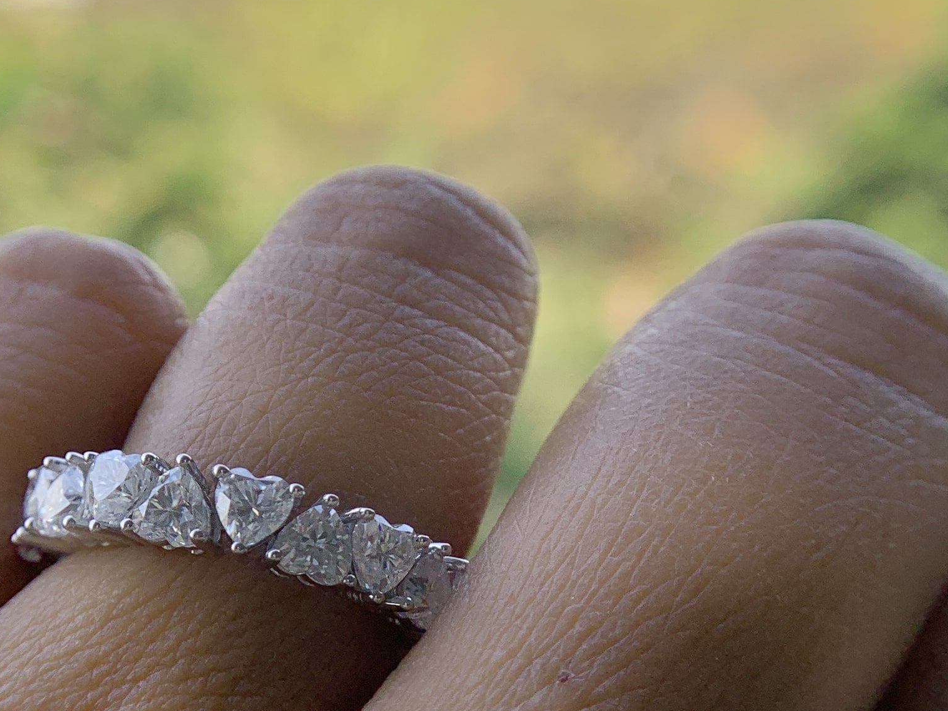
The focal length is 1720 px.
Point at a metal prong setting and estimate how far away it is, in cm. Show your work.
Location: (255, 521)
Endpoints: (29, 484), (465, 574)
Size in the image = √((465 − 29)² + (574 − 484)²) = 445 px
True size ≈ 1.9 cm
Distance from the camera = focal length × true size / size in the image = 1720 × 1.9 / 445 = 7.3 cm
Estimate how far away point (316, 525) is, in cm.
7.3
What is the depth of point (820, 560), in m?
0.07
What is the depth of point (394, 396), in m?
0.08
